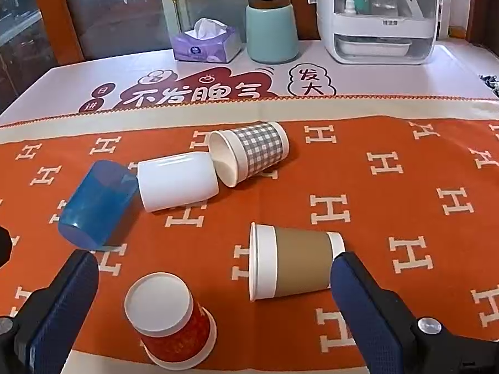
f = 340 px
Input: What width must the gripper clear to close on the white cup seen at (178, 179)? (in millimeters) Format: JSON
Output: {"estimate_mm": 65}
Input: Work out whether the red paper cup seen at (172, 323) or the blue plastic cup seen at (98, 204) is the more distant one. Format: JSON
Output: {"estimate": "blue plastic cup"}
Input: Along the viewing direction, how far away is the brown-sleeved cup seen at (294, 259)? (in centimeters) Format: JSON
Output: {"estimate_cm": 28.7}
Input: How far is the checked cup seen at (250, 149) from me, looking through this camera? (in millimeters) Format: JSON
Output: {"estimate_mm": 413}
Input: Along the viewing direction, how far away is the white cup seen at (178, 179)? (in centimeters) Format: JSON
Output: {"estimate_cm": 40.4}
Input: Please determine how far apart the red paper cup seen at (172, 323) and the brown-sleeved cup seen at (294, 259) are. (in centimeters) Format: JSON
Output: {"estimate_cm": 11.9}
